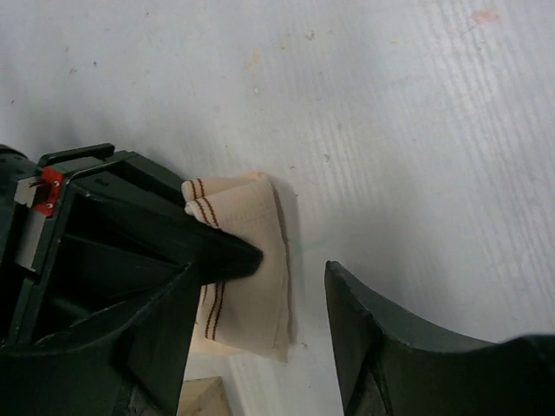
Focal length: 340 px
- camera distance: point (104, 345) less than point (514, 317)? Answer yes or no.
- Yes
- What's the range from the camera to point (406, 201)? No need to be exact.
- Around 0.15 m
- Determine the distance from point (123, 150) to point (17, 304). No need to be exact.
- Around 0.09 m
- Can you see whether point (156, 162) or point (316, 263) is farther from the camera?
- Point (156, 162)
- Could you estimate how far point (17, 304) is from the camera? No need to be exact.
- Around 0.14 m
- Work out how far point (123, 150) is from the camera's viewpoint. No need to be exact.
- Around 0.19 m
